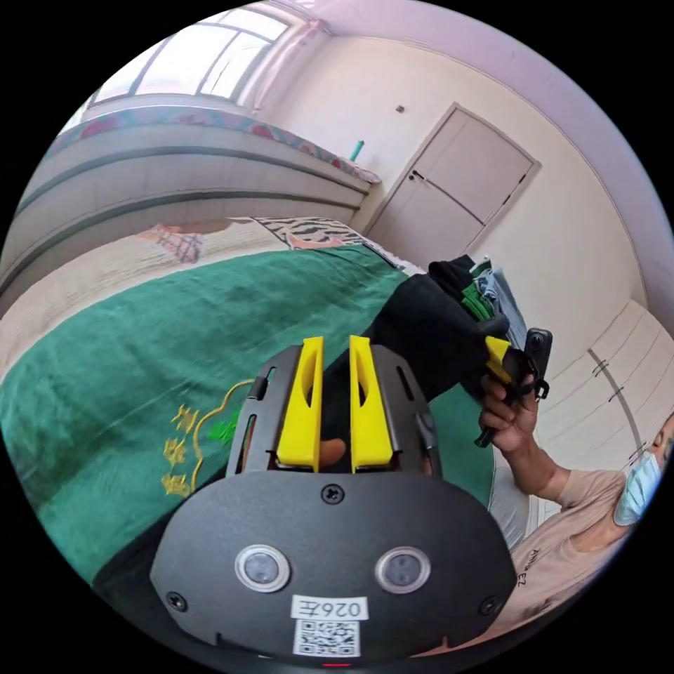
<question>Report the depth value at the spot at pixel column 441, row 203. Answer in metres.</question>
<answer>2.07</answer>
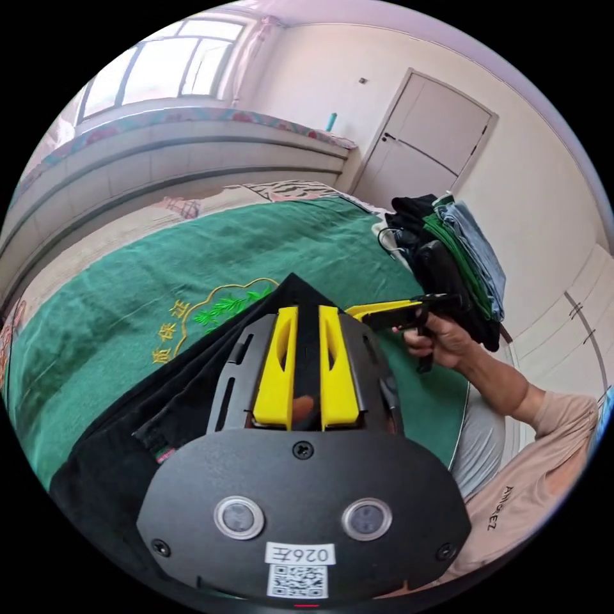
<question>Report the depth value at the spot at pixel column 210, row 383. Answer in metres.</question>
<answer>0.23</answer>
